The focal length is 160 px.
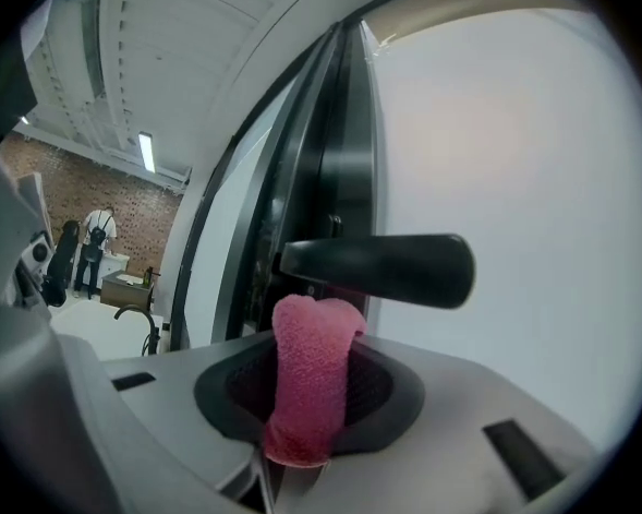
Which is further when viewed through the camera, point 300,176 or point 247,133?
point 247,133

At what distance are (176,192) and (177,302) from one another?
2.734 m

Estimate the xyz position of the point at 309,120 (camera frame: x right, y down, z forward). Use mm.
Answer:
(-14, -187, 185)

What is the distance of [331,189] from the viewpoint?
0.173m

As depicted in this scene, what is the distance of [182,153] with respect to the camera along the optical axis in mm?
1844

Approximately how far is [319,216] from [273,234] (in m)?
0.053

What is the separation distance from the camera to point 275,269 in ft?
0.487

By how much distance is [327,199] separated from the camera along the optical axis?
174 mm

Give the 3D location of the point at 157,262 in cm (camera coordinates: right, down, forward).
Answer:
(-315.2, 15.5, 236.1)

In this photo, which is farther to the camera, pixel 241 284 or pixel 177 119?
pixel 177 119

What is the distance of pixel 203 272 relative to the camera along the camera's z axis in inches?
33.72

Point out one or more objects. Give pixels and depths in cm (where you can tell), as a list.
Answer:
- pink cloth (310,380): 8.1 cm
- black handle (380,271)

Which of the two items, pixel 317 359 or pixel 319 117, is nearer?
pixel 317 359

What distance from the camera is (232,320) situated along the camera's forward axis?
15.7 cm

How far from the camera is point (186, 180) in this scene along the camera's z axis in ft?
8.175

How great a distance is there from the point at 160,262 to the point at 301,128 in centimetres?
381.6

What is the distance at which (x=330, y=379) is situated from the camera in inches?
3.23
